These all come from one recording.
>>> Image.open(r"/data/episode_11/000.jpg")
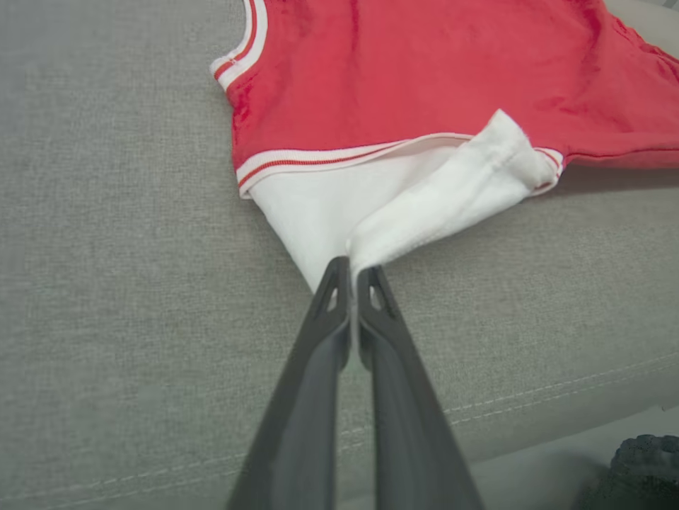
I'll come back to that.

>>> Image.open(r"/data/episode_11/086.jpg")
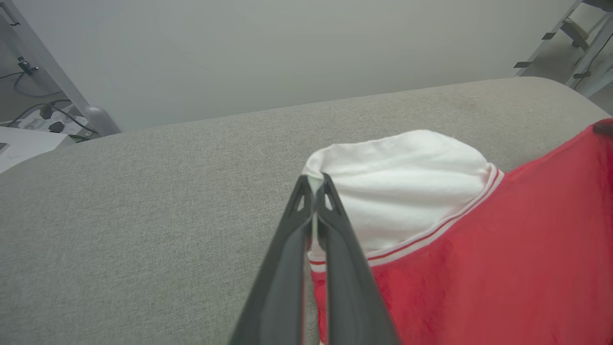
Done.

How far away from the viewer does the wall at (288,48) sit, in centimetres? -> 46.1 centimeters.
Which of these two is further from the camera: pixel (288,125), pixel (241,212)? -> It's pixel (288,125).
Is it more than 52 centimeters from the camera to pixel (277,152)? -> no
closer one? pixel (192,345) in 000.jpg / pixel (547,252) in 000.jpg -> Pixel (192,345) in 000.jpg is the nearer one.
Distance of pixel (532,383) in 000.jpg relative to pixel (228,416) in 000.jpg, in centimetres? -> It comes to 14.8 centimeters.
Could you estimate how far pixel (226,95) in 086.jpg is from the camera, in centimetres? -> Pixel (226,95) in 086.jpg sits about 51.6 centimeters away.
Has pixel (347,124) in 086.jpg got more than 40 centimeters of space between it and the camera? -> no
